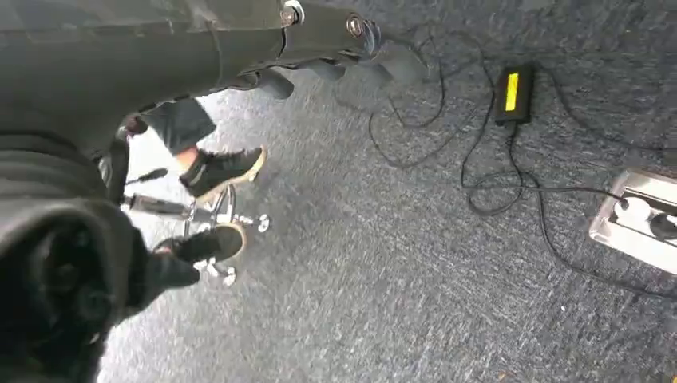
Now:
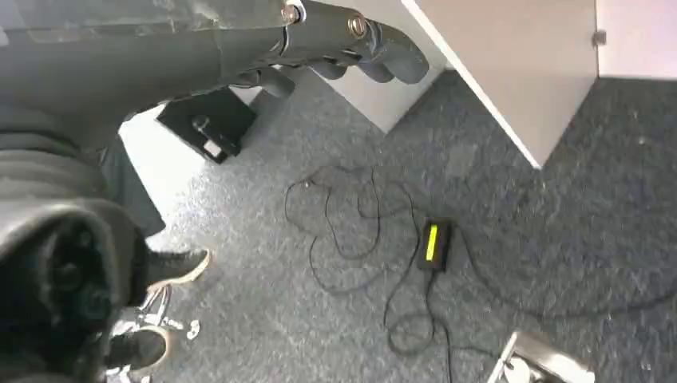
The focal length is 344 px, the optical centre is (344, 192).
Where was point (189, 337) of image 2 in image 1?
[261, 230]
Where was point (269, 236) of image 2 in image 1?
[320, 124]
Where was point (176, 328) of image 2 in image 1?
[247, 223]
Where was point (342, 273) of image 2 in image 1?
[407, 144]
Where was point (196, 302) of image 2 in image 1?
[260, 198]
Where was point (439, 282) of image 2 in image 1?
[524, 133]
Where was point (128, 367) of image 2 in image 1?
[213, 259]
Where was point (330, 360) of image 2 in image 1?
[406, 230]
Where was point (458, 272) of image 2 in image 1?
[547, 119]
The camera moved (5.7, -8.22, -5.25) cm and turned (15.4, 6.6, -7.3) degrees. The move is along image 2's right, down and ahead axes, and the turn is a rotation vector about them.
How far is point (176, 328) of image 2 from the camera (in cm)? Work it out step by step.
In image 1: (247, 223)
Lens distortion: small
With the camera's turn undone = (247, 223) rotated by (-15.4, -6.6, 7.3) degrees = (185, 307)
Parallax in y = 307 - 328 = -21 px
Pixels from centre = 307 - 192 = 115 px
Depth = (focal length × move down - pixels from centre × move ahead) / parallax = (344 × (-8.22) - 115 × (-5.25)) / (-21) = (-2827.68 - (-603.75)) / (-21) = -2223.93 / (-21) = 105.9 cm
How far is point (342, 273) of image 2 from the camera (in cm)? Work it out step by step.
In image 1: (407, 144)
Lens distortion: small
With the camera's turn undone = (407, 144) rotated by (-15.4, -6.6, 7.3) degrees = (366, 243)
Parallax in y = 243 - 273 = -30 px
Pixels from centre = 243 - 192 = 51 px
Depth = (focal length × move down - pixels from centre × move ahead) / parallax = (344 × (-8.22) - 51 × (-5.25)) / (-30) = (-2827.68 - (-267.75)) / (-30) = -2559.93 / (-30) = 85.3 cm
